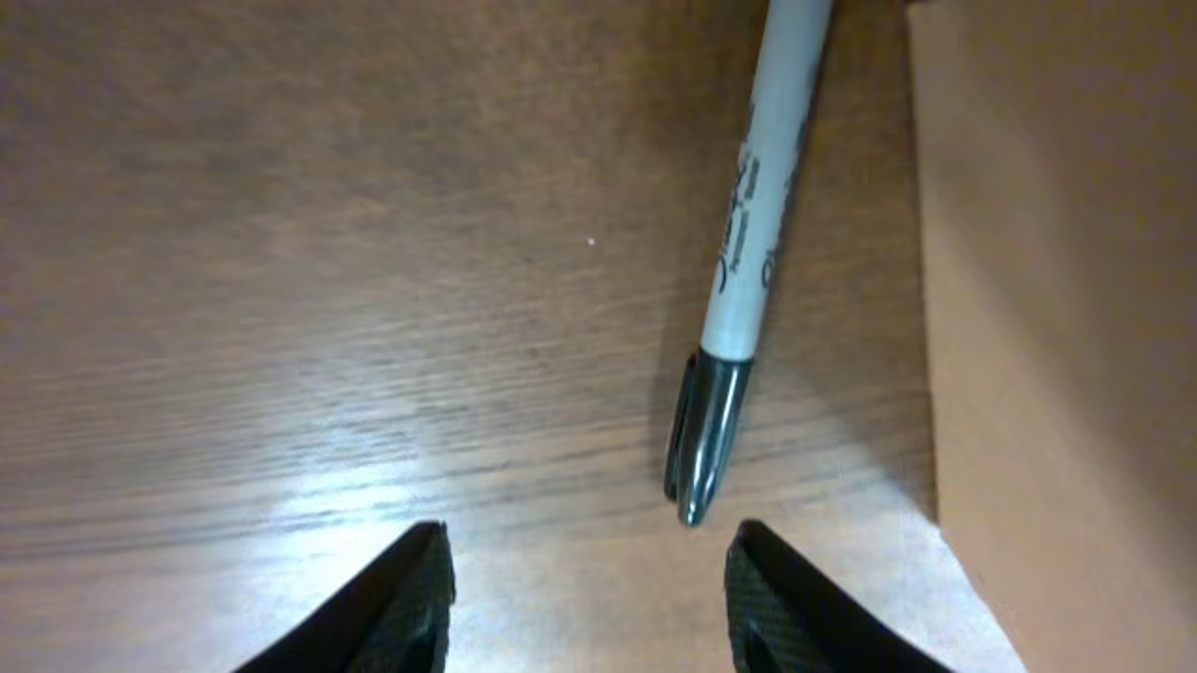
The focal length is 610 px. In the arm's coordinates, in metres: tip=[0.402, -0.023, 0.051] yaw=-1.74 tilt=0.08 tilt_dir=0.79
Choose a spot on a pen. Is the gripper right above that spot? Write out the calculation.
Pen: pixel (704, 417)
Going straight down, the gripper lands at: (613, 375)
Offset right in the picture ≈ 0.023 m
Offset up in the picture ≈ -0.007 m
Picture right, in the arm's axes = (cos(yaw), sin(yaw)) = (cos(-1.74), sin(-1.74)) = (-0.168, -0.986)
Picture up, in the arm's axes = (-sin(yaw), cos(yaw)) = (0.986, -0.168)
Move = offset right × picture right + offset up × picture up = 0.023 × (-0.168, -0.986) + (-0.007) × (0.986, -0.168) = (-0.011, -0.022) m
New position = tip + move = (0.402, -0.023) + (-0.011, -0.022) = (0.391, -0.045) m
Distance to move = √((-0.011)² + (-0.022)²) = 0.025 m
Lined up (within 0.02 m)? 0.025 ≥ 0.02, so no
